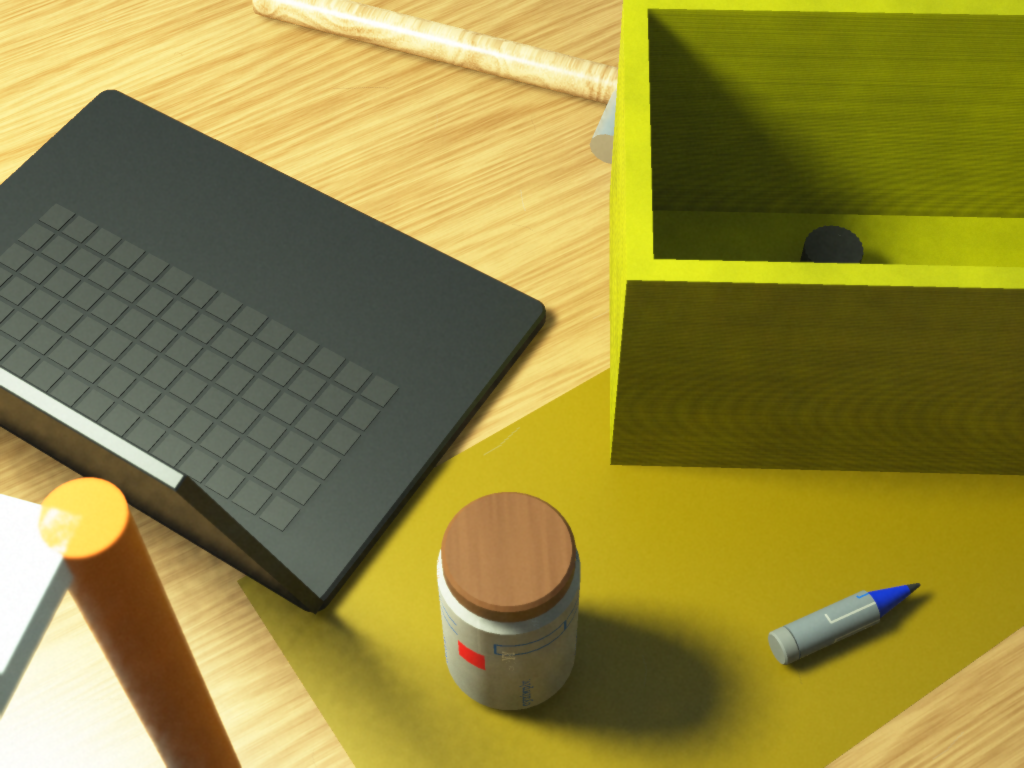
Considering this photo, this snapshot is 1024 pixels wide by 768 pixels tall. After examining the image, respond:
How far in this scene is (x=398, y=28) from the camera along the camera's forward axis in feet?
3.386

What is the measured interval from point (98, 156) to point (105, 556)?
726 mm

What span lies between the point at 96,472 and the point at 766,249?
42.7 cm

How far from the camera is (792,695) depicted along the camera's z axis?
78.6 centimetres

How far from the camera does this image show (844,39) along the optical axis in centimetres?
84.2

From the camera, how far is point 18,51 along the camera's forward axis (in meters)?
1.056

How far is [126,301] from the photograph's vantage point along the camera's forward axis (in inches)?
36.12

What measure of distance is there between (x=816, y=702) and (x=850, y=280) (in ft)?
0.727

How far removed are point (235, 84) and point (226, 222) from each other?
0.134 metres

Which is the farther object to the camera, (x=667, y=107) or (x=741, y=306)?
(x=667, y=107)

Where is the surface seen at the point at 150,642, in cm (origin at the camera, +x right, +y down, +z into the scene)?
(-8.1, 5.8, 34.0)

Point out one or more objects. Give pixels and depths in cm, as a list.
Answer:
- jar (509, 599): 68.9 cm
- laptop (236, 344): 89.8 cm

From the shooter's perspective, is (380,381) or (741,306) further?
(380,381)

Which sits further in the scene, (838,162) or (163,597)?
(838,162)

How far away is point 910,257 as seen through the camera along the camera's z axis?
37.15 inches

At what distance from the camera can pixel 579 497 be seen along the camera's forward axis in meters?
0.853

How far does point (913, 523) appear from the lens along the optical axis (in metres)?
0.842

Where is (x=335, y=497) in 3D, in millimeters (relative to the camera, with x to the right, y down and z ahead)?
(-97, 63, 840)
